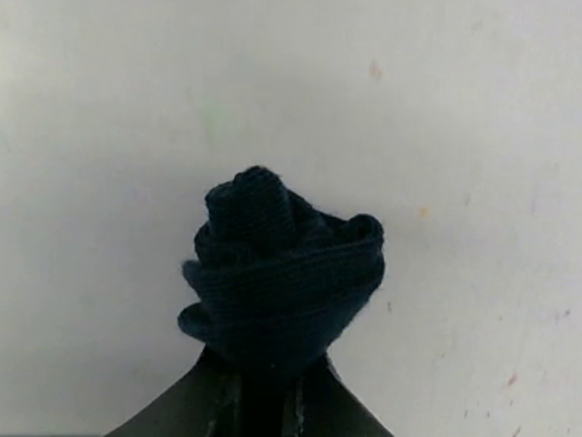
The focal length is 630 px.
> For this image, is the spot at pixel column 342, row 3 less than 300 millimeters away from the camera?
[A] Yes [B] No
[A] Yes
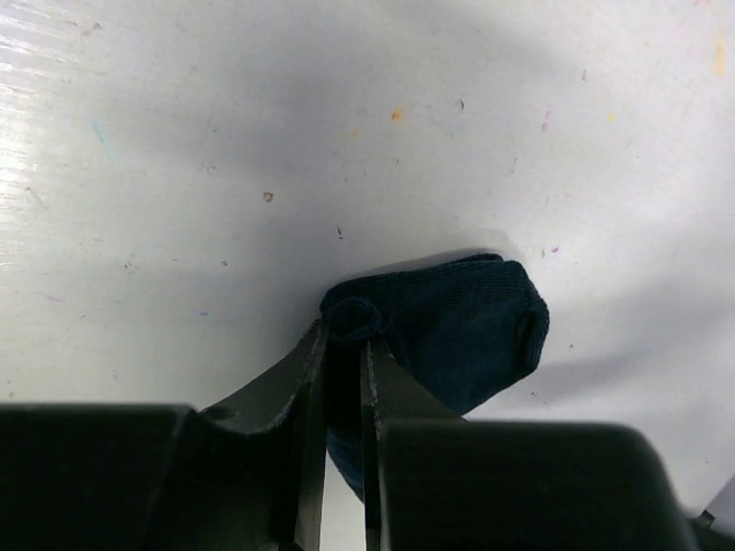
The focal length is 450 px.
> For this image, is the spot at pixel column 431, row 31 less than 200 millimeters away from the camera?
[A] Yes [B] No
[A] Yes
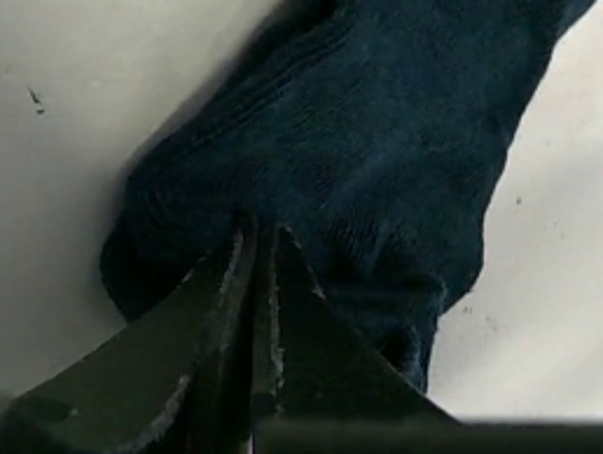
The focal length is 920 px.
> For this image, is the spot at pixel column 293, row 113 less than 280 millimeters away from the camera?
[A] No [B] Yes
[B] Yes
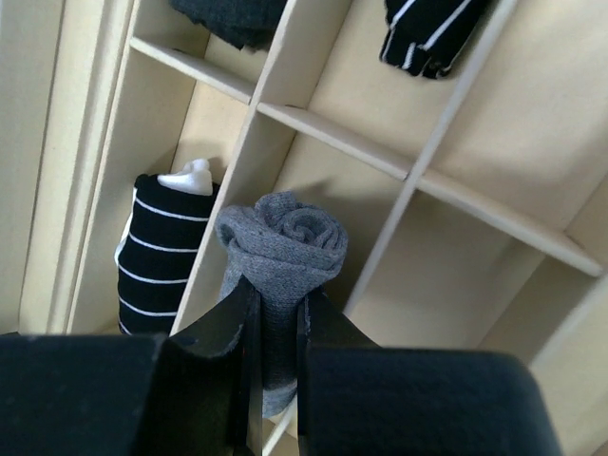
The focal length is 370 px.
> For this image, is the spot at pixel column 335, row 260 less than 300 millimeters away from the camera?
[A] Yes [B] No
[A] Yes
